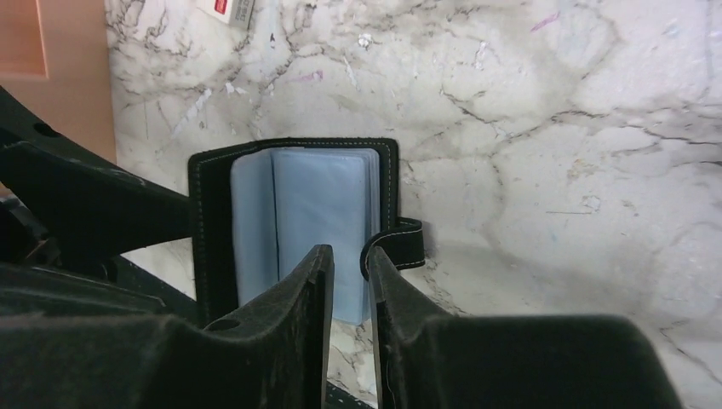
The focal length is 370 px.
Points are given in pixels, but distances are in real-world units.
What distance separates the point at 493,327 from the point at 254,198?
6.34 inches

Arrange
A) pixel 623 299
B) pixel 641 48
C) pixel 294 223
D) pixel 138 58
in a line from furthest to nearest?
pixel 138 58 > pixel 294 223 > pixel 623 299 > pixel 641 48

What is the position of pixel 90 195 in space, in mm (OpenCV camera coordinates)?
(-120, -5, 160)

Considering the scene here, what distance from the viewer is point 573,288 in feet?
0.54

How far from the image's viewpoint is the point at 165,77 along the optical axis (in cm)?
26.4

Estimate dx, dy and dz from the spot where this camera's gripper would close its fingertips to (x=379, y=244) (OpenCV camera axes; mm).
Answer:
(13, 0, 31)

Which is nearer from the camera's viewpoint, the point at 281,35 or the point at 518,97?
the point at 518,97

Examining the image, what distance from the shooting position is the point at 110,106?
30.2cm

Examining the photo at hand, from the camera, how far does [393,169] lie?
0.19m

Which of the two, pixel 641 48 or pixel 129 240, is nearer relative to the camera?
pixel 641 48

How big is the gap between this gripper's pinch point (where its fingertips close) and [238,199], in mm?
61

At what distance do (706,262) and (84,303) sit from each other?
21.8 cm

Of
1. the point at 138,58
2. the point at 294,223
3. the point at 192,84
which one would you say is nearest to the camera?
the point at 294,223

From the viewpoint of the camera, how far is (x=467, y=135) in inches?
6.77

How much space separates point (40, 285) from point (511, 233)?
17.7 centimetres

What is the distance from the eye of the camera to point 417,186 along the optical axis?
189 mm

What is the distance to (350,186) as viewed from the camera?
181 millimetres

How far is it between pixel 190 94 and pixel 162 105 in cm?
3.4

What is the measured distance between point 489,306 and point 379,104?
0.12 meters

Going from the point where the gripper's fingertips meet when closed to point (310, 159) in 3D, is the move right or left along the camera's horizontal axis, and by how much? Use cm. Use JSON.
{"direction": "left", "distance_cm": 2.1}

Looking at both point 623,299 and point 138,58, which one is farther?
point 138,58

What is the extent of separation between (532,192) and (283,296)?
123 mm

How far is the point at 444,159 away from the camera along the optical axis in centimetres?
18.0

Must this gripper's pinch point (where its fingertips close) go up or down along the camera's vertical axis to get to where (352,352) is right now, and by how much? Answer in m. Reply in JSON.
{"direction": "down", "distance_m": 0.074}

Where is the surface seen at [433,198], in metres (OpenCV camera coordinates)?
(0.036, -0.004, 0.187)

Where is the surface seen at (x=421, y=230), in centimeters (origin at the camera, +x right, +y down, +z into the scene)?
(2.9, 1.2, 18.4)

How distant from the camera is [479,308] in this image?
0.614ft
